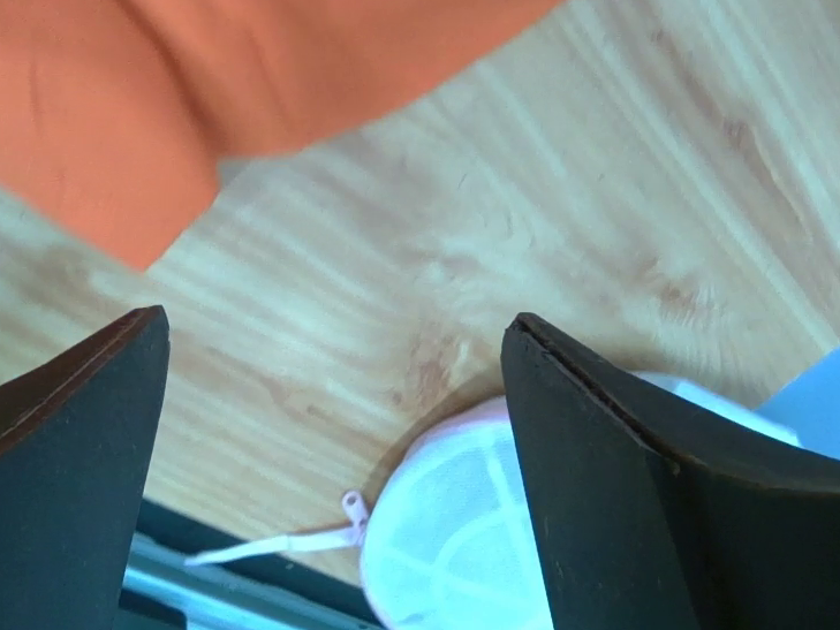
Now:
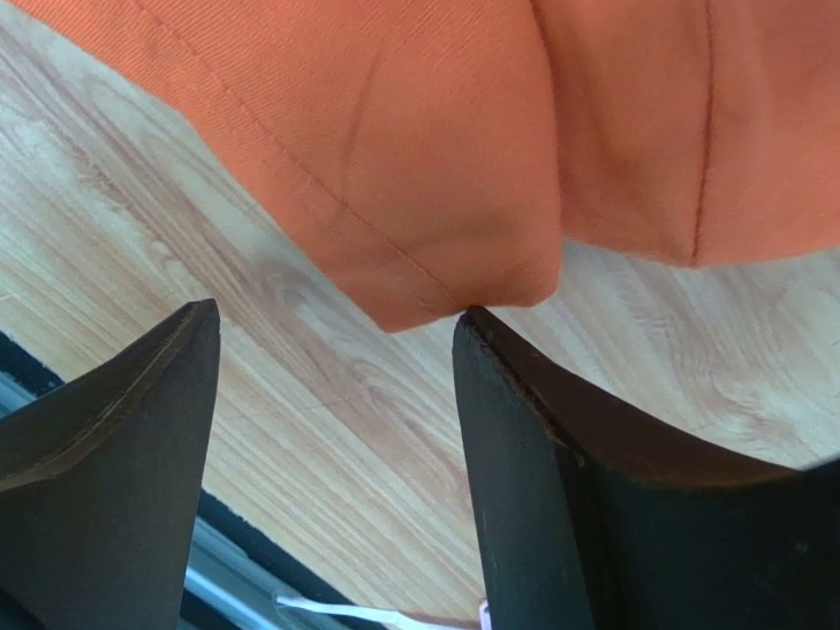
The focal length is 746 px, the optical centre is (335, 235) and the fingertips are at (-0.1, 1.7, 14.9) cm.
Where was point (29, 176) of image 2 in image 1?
out of view
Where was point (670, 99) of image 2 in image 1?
[216, 28]
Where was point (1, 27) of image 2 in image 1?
out of view
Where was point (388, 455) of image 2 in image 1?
[207, 384]
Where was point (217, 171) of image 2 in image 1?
out of view
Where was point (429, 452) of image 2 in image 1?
[235, 370]
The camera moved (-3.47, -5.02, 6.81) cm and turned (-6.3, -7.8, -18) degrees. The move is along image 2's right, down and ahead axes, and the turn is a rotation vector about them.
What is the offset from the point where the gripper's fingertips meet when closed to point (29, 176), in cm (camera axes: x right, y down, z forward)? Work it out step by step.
Match in image 1: out of view, so can't triangulate
Depth by eye ≈ 16.2 cm
Right of the camera = (x - centre x) · depth / focal length = (29 - 335) · 16.2 / 746 = -6.6 cm
Down from the camera = (y - centre y) · depth / focal length = (176 - 235) · 16.2 / 746 = -1.3 cm
Offset = (right, down, depth) - fingertips = (-6.6, -1.3, 16.2) - (-0.1, 1.7, 14.9) = (-6.5, -3.0, 1.3) cm
Between the fingers? no
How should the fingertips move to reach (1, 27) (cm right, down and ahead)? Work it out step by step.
Match in image 1: out of view, so can't triangulate
Depth by eye ≈ 14.0 cm
Right of the camera = (x - centre x) · depth / focal length = (1 - 335) · 14.0 / 746 = -6.3 cm
Down from the camera = (y - centre y) · depth / focal length = (27 - 235) · 14.0 / 746 = -3.9 cm
Offset = (right, down, depth) - fingertips = (-6.3, -3.9, 14.0) - (-0.1, 1.7, 14.9) = (-6.2, -5.6, -0.9) cm
Between the fingers? no
